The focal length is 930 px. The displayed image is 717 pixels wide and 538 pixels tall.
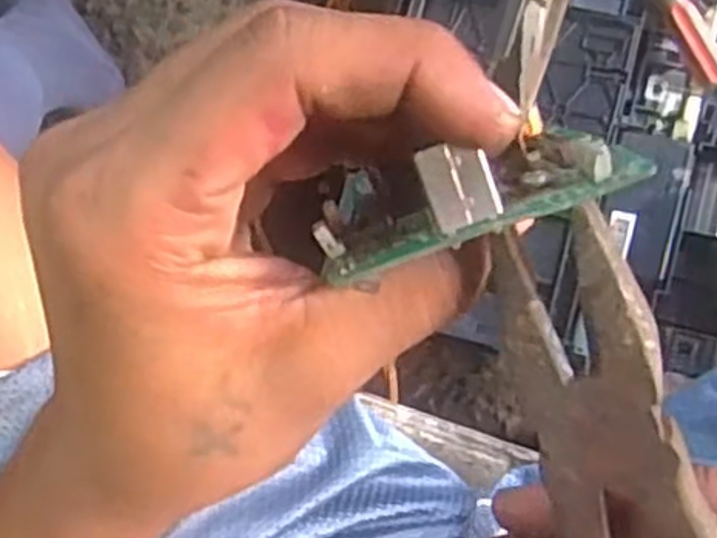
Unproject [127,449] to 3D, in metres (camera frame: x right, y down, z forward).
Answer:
(-0.048, 0.038, 0.191)

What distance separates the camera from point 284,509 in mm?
456

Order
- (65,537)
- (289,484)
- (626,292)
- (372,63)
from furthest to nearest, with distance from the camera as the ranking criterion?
(289,484) > (65,537) > (626,292) > (372,63)

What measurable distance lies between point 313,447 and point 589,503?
1.019 ft

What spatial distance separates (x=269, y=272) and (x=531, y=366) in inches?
2.17

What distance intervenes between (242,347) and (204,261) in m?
0.02

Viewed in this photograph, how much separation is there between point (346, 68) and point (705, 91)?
0.61 meters

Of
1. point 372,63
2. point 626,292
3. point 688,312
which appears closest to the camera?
point 372,63

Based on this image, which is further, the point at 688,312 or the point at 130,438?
the point at 688,312

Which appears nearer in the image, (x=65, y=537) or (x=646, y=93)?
(x=65, y=537)

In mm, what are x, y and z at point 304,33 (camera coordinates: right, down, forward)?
(-9, -38, 154)

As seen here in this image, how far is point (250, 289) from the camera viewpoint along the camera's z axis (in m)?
0.18

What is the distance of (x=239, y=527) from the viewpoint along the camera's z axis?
0.44 meters

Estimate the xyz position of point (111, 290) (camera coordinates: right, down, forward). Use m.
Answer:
(-0.044, 0.004, 0.164)

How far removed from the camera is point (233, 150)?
0.16 m

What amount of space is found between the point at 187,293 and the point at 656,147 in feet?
1.91

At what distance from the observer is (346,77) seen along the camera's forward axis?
15.6cm

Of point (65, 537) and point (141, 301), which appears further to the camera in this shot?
point (65, 537)

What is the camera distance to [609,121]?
2.282ft

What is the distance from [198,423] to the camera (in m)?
0.18

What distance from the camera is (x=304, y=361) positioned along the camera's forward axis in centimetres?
18.5

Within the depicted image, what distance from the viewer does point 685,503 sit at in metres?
0.19
